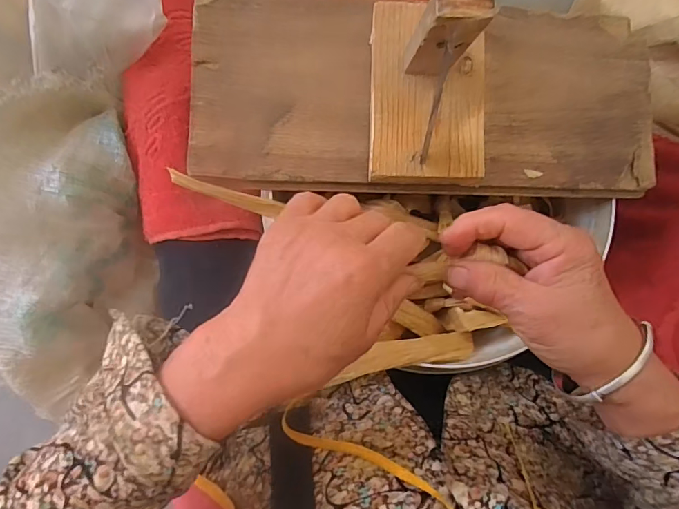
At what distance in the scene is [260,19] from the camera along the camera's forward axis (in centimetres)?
37.6

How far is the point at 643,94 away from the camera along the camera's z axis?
384 millimetres

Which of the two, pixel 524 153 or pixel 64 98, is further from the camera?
pixel 64 98

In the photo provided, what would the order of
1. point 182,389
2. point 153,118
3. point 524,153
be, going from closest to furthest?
point 182,389
point 524,153
point 153,118

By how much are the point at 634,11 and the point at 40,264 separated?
0.67 metres

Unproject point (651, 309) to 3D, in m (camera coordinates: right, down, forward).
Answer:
(0.286, 0.051, 0.406)

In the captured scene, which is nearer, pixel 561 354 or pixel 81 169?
pixel 561 354

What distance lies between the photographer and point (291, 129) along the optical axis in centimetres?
36.9

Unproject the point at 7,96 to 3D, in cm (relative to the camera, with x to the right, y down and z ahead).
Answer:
(-28.9, -13.8, 41.0)

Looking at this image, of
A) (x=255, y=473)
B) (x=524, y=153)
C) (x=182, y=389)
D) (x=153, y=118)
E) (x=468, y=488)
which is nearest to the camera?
(x=182, y=389)

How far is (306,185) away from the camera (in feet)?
1.21

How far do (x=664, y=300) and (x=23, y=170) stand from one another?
1.961 ft

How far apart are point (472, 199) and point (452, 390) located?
187mm

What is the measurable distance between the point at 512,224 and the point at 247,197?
20.8 cm

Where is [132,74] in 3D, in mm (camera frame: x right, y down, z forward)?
(-199, -174, 449)

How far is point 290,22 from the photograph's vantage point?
0.38 metres

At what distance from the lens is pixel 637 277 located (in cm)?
45.9

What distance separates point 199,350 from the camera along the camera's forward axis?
0.758 ft

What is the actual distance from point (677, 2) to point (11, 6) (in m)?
0.66

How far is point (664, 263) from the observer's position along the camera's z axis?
438 millimetres

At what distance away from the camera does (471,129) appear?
0.36 m

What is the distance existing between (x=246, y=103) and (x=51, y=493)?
0.28 metres

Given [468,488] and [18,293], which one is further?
[18,293]
